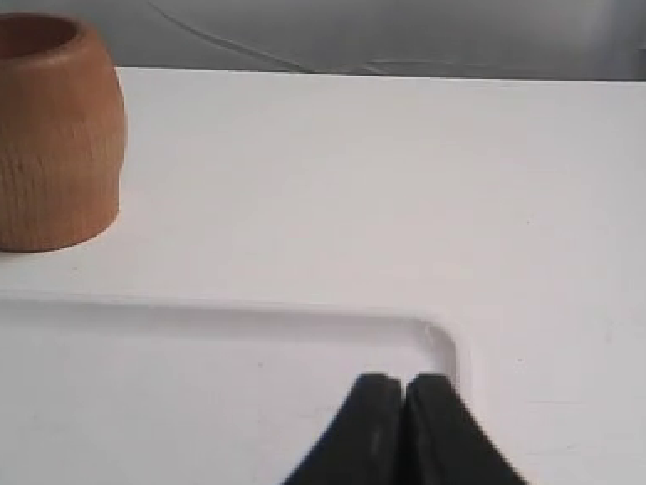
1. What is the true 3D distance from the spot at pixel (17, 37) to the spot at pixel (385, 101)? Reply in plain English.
29.2 centimeters
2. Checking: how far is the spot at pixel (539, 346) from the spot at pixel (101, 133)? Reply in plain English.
26.1 centimeters or so.
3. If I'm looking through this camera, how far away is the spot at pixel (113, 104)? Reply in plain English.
About 47.1 centimeters from the camera.
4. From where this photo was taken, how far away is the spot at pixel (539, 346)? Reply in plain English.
Its depth is about 41.2 centimeters.
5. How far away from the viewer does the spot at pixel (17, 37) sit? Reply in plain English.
That's 47.2 centimeters.
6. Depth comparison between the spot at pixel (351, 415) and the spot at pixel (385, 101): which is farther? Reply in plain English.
The spot at pixel (385, 101) is further.
